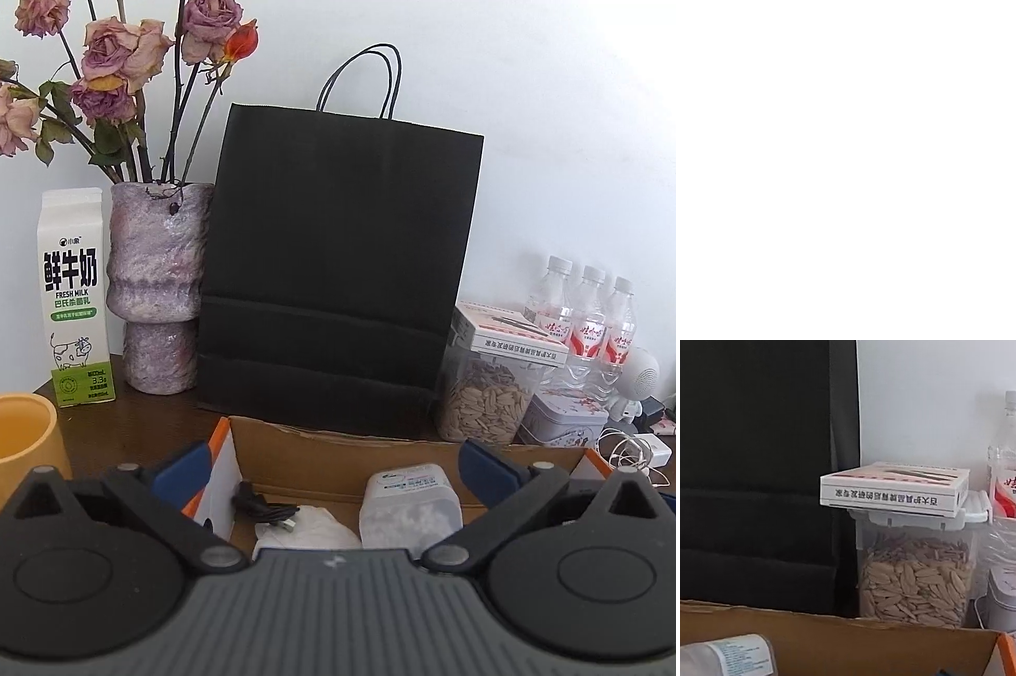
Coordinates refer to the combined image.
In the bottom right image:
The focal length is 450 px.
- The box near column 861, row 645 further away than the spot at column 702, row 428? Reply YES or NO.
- NO
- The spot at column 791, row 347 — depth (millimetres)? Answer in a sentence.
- The spot at column 791, row 347 has a depth from the camera of 370mm.
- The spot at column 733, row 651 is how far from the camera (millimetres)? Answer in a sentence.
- From the lens, the spot at column 733, row 651 is about 250mm away.
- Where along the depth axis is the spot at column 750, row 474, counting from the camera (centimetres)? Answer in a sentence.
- The spot at column 750, row 474 has a depth from the camera of 40.7cm.
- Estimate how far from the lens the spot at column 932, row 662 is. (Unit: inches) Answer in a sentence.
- From where the picture was taken, the spot at column 932, row 662 is about 11.0in away.
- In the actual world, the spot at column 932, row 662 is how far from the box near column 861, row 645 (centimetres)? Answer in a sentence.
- The distance separating the spot at column 932, row 662 and the box near column 861, row 645 is roughly 4.8cm.
